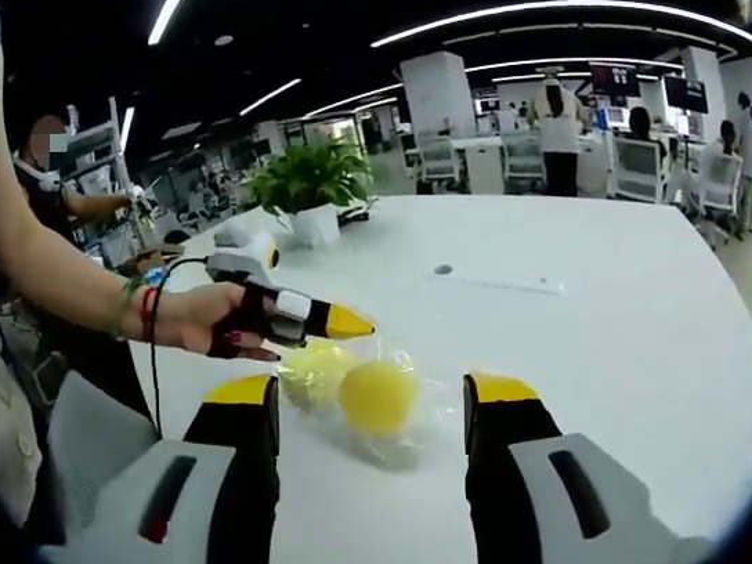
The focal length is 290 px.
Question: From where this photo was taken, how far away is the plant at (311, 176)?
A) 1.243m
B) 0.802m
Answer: B)

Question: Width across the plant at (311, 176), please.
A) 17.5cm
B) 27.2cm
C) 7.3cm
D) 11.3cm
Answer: A)

